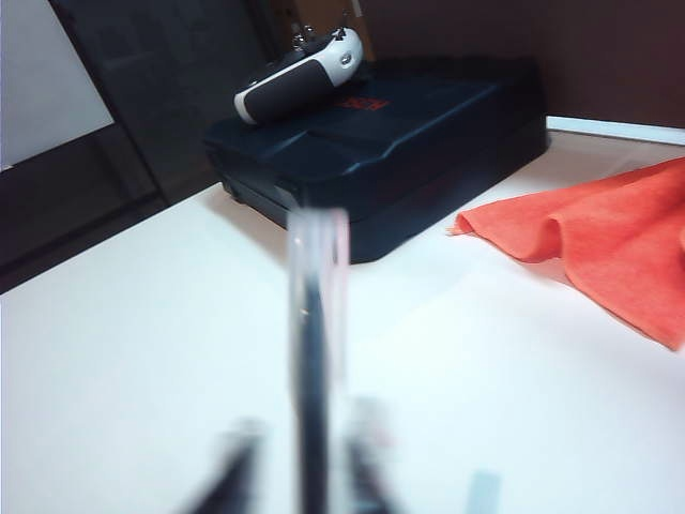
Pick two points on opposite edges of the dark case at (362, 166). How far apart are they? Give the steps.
Real span ≈ 34.4 cm
Opposite edges: (253, 208), (543, 97)
Apparent span = √((543 − 253)² + (208 − 97)²) = 311 px
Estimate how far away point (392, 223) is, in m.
0.428
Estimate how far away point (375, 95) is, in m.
0.547
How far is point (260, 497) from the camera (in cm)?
7.8
